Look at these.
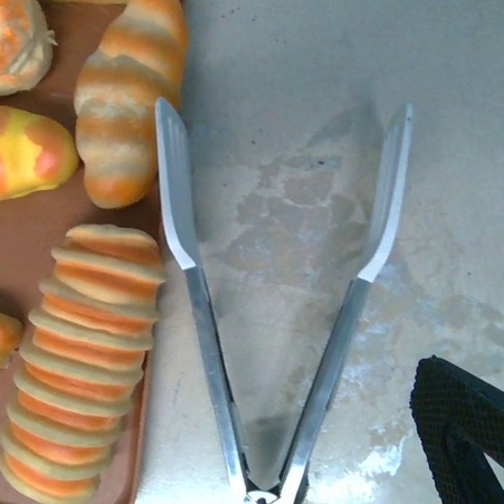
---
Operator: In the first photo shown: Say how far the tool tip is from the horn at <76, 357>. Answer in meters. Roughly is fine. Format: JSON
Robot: {"estimate_m": 0.14}
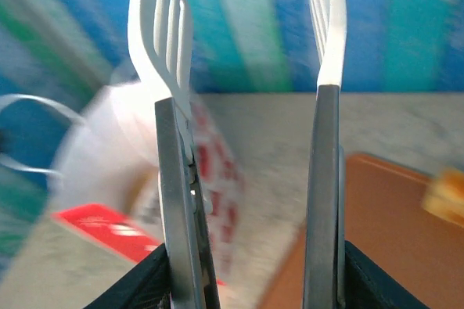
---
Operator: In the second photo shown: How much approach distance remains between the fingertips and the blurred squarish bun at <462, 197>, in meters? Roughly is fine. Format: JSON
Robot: {"estimate_m": 0.26}
